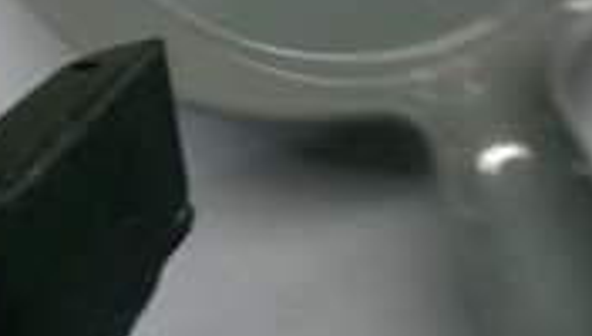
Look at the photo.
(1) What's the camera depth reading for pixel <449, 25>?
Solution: roughly 16 cm
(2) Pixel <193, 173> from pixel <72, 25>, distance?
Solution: roughly 5 cm
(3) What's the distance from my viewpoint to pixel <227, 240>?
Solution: roughly 16 cm
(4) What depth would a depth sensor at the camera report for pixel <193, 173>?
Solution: roughly 17 cm
